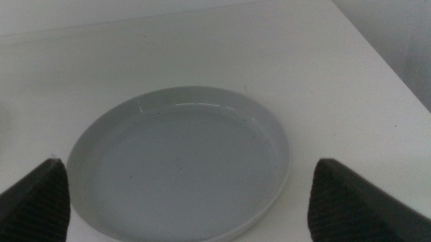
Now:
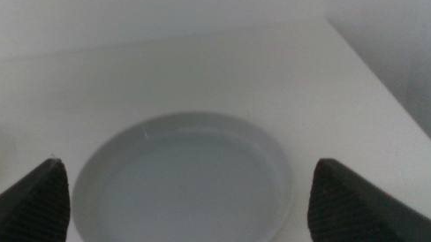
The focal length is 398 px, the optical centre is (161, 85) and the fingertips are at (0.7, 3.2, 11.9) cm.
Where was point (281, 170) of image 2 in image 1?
[278, 144]
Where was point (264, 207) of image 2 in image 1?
[260, 181]
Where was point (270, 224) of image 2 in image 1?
[265, 196]
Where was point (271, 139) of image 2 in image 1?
[269, 112]
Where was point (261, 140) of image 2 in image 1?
[259, 114]
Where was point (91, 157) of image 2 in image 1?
[85, 132]
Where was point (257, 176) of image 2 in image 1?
[254, 149]
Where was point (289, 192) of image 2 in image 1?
[285, 166]
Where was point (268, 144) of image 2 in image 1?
[266, 117]
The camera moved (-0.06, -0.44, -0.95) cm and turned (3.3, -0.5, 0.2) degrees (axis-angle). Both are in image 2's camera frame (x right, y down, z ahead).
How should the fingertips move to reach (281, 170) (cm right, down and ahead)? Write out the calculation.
In image 1: (278, 144)
Lens distortion: small
Without the rotation = (278, 144) rotated by (-3.3, 0.5, -0.2) degrees = (283, 167)
Parallax in y = 167 - 170 = -3 px, too small to triangulate
Depth by eye ≈ 33.6 cm
Right of the camera = (x - centre x) × depth / focal length = (281 - 161) × 33.6 / 398 = 10.1 cm
Down from the camera = (y - centre y) × depth / focal length = (170 - 85) × 33.6 / 398 = 7.2 cm
Offset = (right, down, depth) - fingertips = (10.1, 7.2, 33.6) - (0.7, 3.2, 11.9) = (9.4, 4.0, 21.7) cm
Is that point where the fingertips would close? no
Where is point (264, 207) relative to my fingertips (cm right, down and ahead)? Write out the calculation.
In image 1: (260, 181)
Lens distortion: small
Without the rotation = (260, 181) rotated by (-3.3, 0.5, -0.2) degrees = (266, 206)
Parallax in x = 266 - 264 = 2 px, too small to triangulate
Depth by eye ≈ 31.3 cm
Right of the camera = (x - centre x) × depth / focal length = (264 - 161) × 31.3 / 398 = 8.1 cm
Down from the camera = (y - centre y) × depth / focal length = (207 - 85) × 31.3 / 398 = 9.6 cm
Offset = (right, down, depth) - fingertips = (8.1, 9.6, 31.3) - (0.7, 3.2, 11.9) = (7.4, 6.4, 19.4) cm
Is that point where the fingertips would close? no
